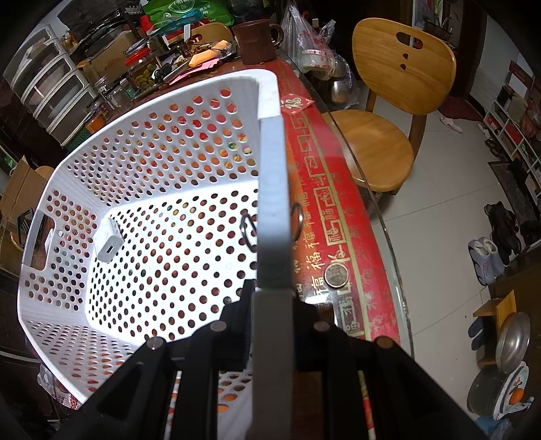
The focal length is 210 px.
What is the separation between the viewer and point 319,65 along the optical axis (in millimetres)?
611

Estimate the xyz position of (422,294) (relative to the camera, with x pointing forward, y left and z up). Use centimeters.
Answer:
(78.3, -77.6, -30.9)

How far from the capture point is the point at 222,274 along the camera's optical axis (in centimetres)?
19.5

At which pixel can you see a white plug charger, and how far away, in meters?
(108, 242), 0.216 meters

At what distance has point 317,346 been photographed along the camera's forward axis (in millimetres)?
73

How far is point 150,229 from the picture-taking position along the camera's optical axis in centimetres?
23.3

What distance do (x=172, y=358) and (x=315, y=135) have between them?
0.282m

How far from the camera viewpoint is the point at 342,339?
0.233 ft

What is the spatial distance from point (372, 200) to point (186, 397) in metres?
0.220

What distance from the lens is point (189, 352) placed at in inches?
2.50

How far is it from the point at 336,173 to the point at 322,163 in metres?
0.022

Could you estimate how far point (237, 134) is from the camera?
0.181 m

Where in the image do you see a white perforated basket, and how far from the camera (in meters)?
(169, 176), 0.222 meters

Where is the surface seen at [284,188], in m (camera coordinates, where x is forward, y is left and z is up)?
(0.072, -0.006, 0.016)

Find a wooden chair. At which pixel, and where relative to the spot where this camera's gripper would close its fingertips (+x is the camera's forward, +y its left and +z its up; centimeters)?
(389, 112), offset (107.6, -95.1, 96.6)

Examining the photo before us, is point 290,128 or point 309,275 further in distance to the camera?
point 290,128

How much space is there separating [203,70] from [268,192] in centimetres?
60.3

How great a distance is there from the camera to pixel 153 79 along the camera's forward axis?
1.389 ft

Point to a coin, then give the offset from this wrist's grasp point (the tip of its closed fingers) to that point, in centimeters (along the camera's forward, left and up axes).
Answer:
[336,276], offset (4.4, -6.1, -0.3)

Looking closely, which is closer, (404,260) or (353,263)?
(353,263)

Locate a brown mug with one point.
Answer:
(255,42)
